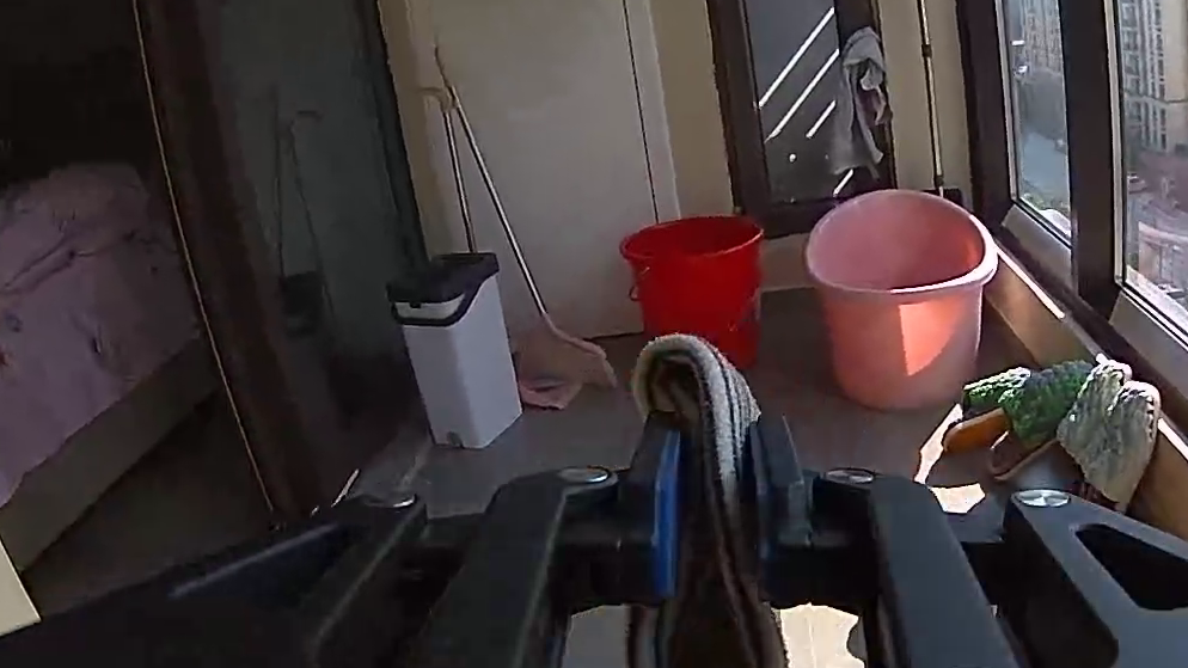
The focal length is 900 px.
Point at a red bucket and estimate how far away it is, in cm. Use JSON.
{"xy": [694, 281], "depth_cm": 199.7}
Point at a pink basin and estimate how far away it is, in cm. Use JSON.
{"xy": [898, 293], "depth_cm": 170.6}
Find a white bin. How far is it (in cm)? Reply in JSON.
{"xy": [458, 347], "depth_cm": 181.2}
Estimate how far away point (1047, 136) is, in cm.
195.4
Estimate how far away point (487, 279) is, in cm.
188.4
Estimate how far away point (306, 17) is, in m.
1.937
